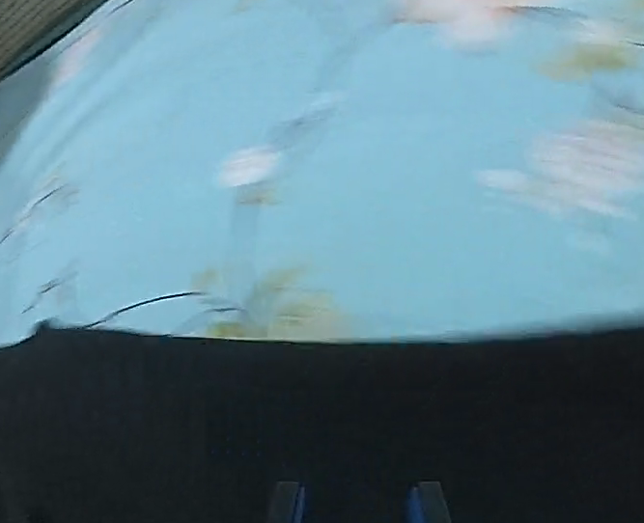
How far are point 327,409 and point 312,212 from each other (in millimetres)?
89

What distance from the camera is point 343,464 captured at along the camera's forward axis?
0.172 metres

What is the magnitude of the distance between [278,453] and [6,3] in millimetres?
611

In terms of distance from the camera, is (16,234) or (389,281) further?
(16,234)

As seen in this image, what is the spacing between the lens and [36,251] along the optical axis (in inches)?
15.07

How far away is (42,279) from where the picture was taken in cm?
35.5

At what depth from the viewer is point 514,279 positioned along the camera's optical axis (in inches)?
6.96

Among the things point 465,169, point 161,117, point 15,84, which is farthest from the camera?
point 15,84

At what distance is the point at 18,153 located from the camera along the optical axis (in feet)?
1.637

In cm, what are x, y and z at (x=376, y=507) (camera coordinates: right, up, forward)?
(1.5, -7.0, 15.9)

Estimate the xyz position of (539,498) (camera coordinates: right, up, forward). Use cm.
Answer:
(5.6, -6.0, 13.8)

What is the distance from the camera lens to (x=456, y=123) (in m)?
0.225

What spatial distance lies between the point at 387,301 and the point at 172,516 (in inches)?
4.21

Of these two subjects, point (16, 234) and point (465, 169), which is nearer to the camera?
point (465, 169)

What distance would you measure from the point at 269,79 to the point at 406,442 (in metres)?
0.223

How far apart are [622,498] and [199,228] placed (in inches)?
8.63

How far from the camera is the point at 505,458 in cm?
14.9

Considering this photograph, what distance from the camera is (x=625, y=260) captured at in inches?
6.21

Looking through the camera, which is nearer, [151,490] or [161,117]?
[151,490]

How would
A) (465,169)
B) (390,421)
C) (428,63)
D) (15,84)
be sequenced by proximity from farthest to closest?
(15,84) → (428,63) → (465,169) → (390,421)

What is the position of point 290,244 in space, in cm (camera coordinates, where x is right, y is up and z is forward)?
(-1.3, 0.7, 24.2)

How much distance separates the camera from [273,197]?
0.865 ft
